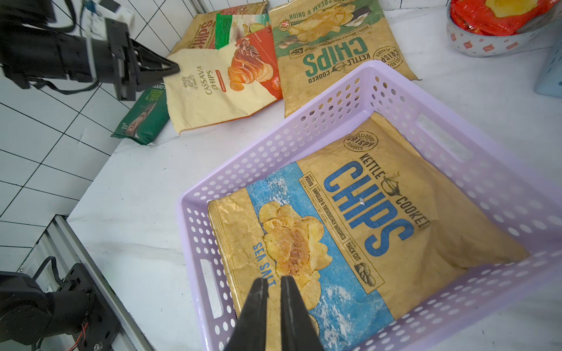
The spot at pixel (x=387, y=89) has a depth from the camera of 254mm.
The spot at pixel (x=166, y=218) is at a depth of 395mm.
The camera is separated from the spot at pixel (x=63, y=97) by 480mm.
